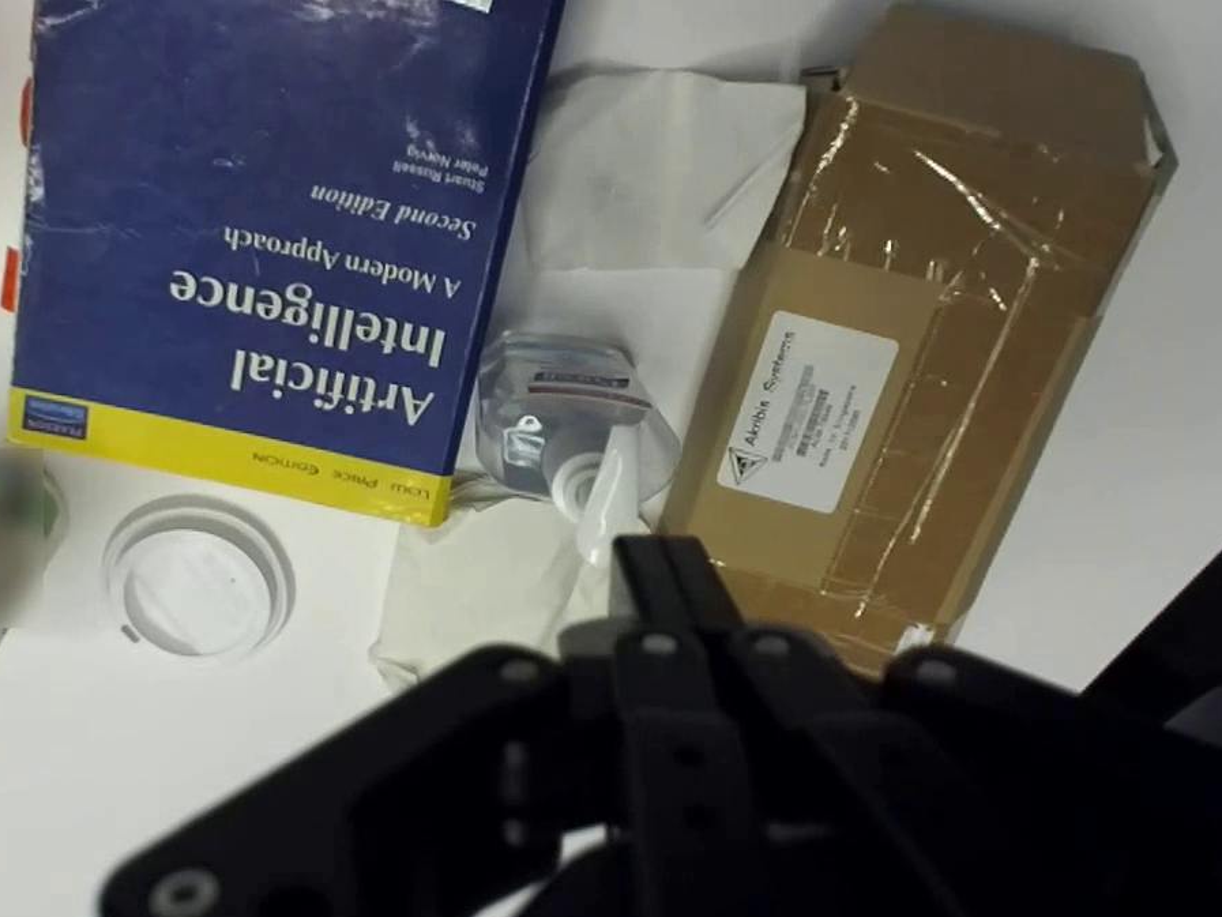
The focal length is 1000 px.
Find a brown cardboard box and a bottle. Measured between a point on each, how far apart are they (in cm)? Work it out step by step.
Brown cardboard box: at (982, 154), depth ≈ 36.9 cm
Bottle: at (576, 440), depth ≈ 33.0 cm
Offset in the image plane ≈ 18.8 cm
Depth offset = 36.9 - 33.0 = 3.9 cm
Straight-line distance = √(offset in the image plane² + depth offset²) = √(18.8² + 3.9²) = 19.2 cm
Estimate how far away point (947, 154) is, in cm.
37.1
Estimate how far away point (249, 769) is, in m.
0.534
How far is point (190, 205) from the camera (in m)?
0.381
